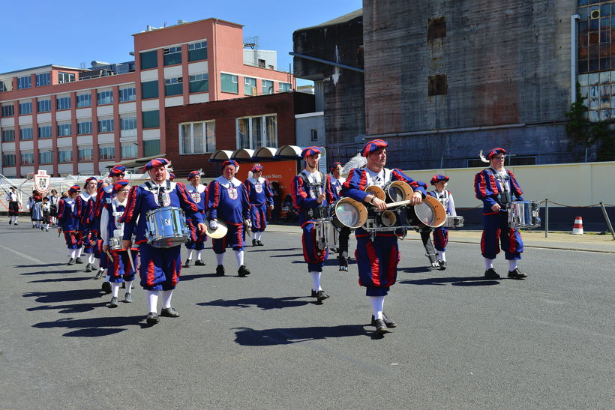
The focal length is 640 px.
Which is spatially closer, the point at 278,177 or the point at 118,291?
the point at 118,291

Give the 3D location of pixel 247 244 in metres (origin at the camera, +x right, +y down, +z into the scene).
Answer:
(-1.75, 1.16, 18.67)

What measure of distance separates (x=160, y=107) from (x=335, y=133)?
3137 cm

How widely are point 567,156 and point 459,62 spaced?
7041mm

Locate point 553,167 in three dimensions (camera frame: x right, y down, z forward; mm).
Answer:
(9170, -1396, 23734)

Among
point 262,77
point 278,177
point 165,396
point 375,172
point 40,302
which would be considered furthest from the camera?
point 262,77

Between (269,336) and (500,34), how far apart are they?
27.1 metres

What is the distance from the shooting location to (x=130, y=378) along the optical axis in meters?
5.53

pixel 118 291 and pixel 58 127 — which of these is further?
pixel 58 127

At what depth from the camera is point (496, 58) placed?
101 ft

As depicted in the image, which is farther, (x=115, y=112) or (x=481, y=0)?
(x=115, y=112)

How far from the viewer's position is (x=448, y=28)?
31969 mm

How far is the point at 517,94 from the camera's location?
1192 inches

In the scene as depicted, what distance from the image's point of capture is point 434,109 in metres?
32.9

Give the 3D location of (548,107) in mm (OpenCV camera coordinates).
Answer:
(11155, -4510, 29500)

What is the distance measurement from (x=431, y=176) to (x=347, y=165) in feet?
11.9

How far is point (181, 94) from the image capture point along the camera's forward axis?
63.2m

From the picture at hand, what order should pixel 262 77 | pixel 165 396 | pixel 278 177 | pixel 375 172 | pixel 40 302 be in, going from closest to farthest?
pixel 165 396 → pixel 375 172 → pixel 40 302 → pixel 278 177 → pixel 262 77

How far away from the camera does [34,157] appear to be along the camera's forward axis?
78438 millimetres

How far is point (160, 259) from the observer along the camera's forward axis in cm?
767

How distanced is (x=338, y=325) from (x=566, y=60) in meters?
25.5

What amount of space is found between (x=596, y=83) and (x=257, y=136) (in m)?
20.8

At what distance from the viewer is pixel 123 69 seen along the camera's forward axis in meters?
74.2
